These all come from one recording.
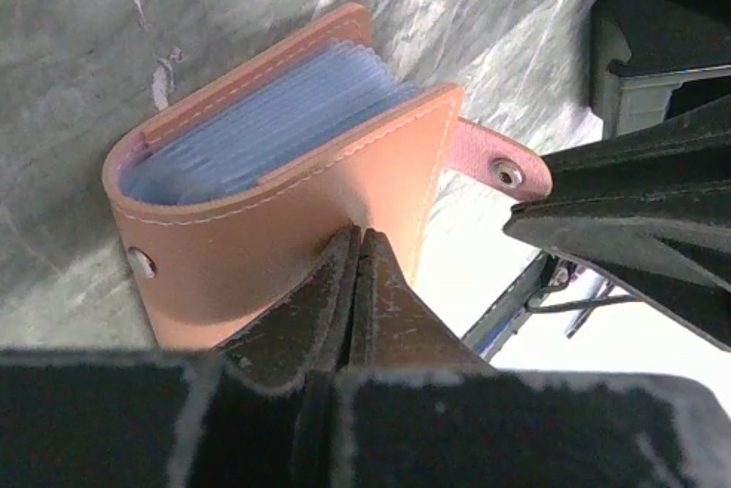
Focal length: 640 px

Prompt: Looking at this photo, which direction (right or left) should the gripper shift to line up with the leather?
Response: Left

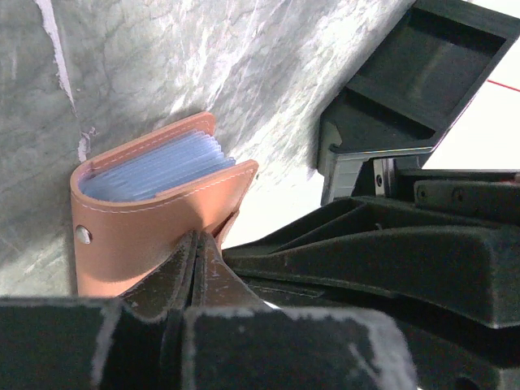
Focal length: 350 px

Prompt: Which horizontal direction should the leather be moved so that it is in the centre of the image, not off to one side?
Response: Right

